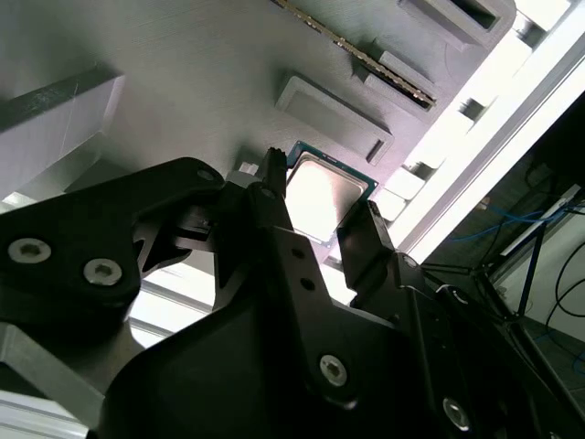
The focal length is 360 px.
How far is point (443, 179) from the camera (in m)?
0.207
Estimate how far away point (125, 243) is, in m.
0.076
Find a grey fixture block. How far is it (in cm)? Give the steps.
Location: (307, 102)
Opposite edges: (285, 89), (387, 151)
Size in pixels = √((387 − 285)² + (151 − 89)²) = 119 px
True size ≈ 5.8 cm
Depth = focal length × true size / size in pixels = 360 × 5.8 / 119 = 17.5 cm
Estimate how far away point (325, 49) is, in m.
0.163
